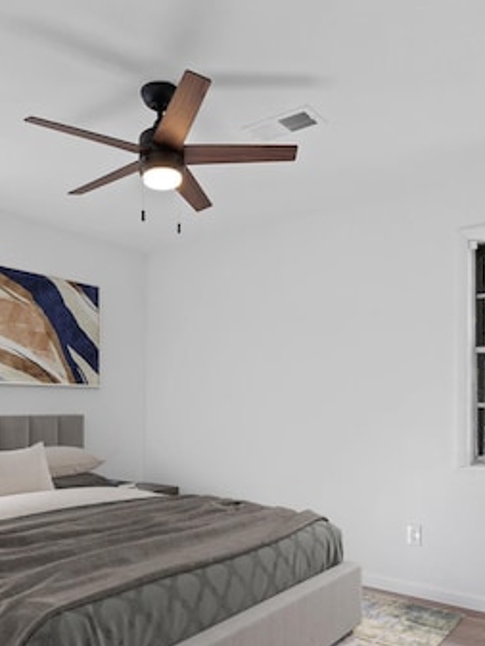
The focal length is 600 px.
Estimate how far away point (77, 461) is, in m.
4.029
